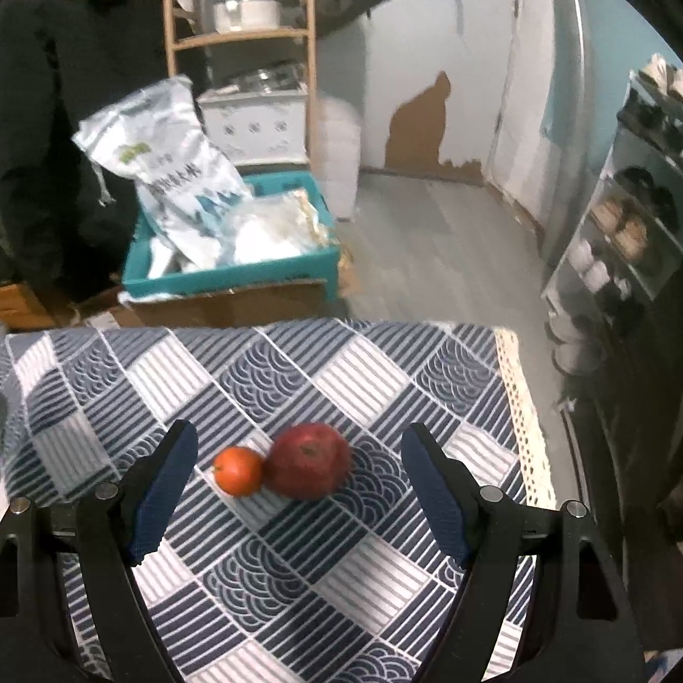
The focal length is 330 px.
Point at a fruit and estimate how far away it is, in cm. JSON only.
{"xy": [307, 464], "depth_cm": 24.1}
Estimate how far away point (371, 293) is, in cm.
93.8
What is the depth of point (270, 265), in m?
0.475
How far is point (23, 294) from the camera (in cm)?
69.4
